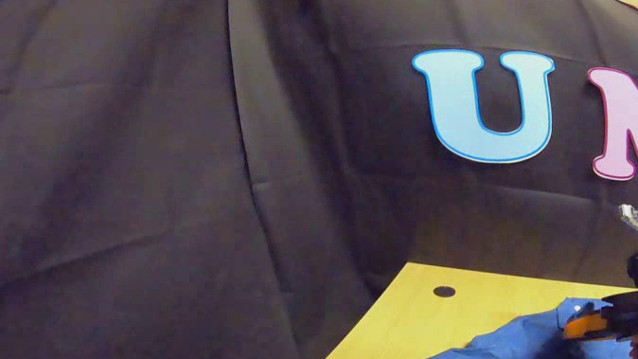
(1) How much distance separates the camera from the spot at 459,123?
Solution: About 62.5 centimetres
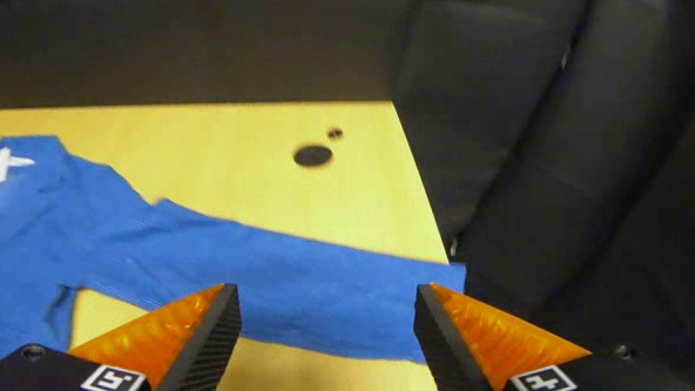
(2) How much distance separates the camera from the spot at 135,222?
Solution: About 40.1 centimetres
